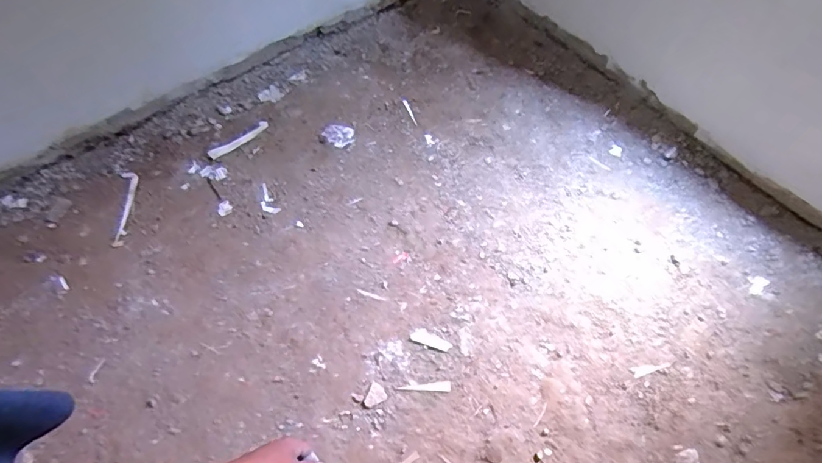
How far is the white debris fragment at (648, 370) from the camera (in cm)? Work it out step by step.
Opposite edges: (632, 372), (671, 364)
Actual size: about 11.3 cm
Size in pixels = sqrt((671 - 632)^2 + (372 - 364)^2) = 40 px
Focal length: about 490 px
Distance = focal length * actual size / size in pixels = 490 * 11.3 / 40 = 138.4 cm
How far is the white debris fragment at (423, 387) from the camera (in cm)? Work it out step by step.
Opposite edges: (396, 387), (451, 387)
Actual size: about 15.0 cm
Size in pixels = 451 - 396 = 55 px
Distance = focal length * actual size / size in pixels = 490 * 15.0 / 55 = 133.6 cm
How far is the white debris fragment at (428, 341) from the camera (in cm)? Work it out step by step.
Opposite edges: (411, 332), (451, 348)
Actual size: about 12.3 cm
Size in pixels = sqrt((451 - 411)^2 + (348 - 332)^2) = 43 px
Distance = focal length * actual size / size in pixels = 490 * 12.3 / 43 = 140.2 cm
